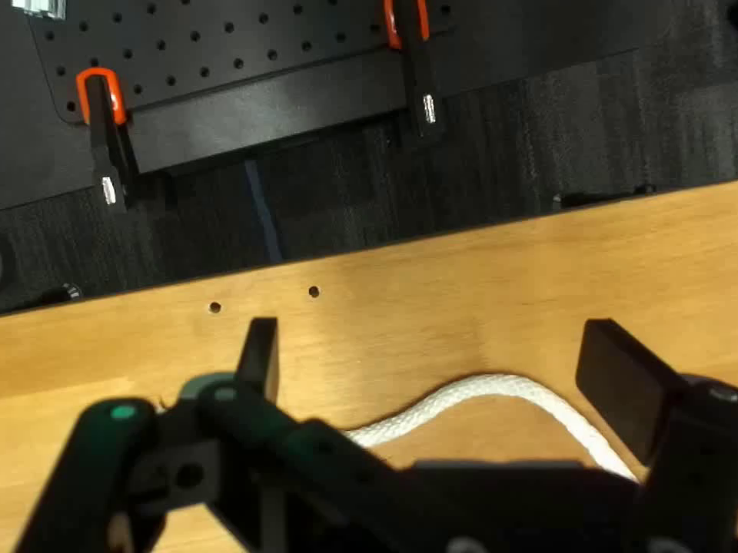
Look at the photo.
In this photo, of the spot at pixel (229, 254) and the spot at pixel (616, 259), the one closer to the camera is the spot at pixel (616, 259).
A straight line from the spot at pixel (229, 254) to the spot at pixel (105, 178) would be eighty-eight centimetres long.
From the lens, the spot at pixel (543, 51) is about forty-three centimetres away.
